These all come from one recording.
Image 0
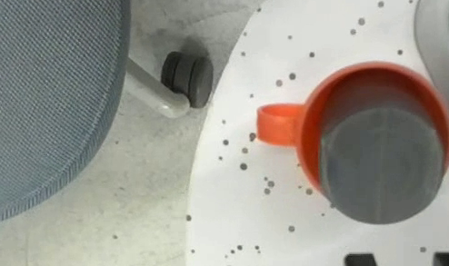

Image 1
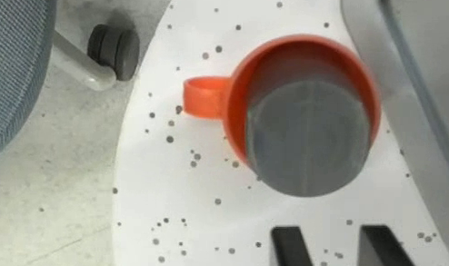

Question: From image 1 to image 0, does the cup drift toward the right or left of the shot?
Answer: Right.

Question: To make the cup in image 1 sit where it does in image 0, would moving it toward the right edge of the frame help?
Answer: Yes.

